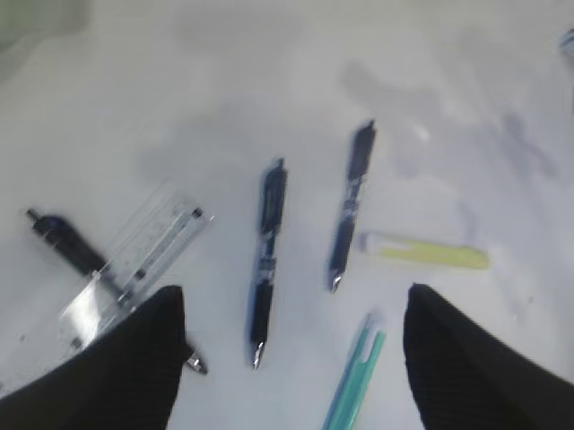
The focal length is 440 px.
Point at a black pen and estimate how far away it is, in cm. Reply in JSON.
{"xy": [275, 179], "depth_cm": 32.9}
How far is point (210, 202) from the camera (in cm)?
31.4
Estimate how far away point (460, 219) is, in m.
0.395
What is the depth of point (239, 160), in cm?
33.0
